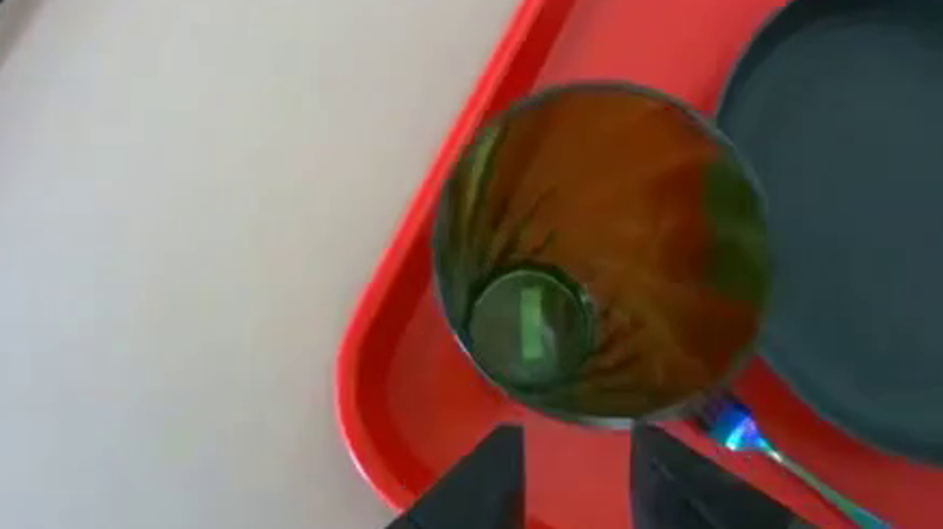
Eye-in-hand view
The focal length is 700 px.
What's the approach-axis offset to the tray @ 641,11 from the fingertips?

26.6 centimeters.

lateral/vertical alignment correction for the tray @ 641,11

Right: 4.8 centimeters and up: 8.7 centimeters.

